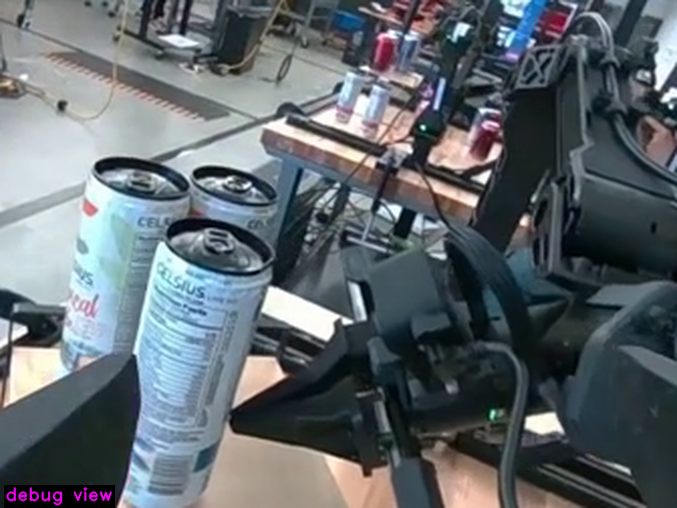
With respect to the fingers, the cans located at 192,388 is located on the left.
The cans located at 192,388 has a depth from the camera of thirty-two centimetres.
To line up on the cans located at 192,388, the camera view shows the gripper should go down.
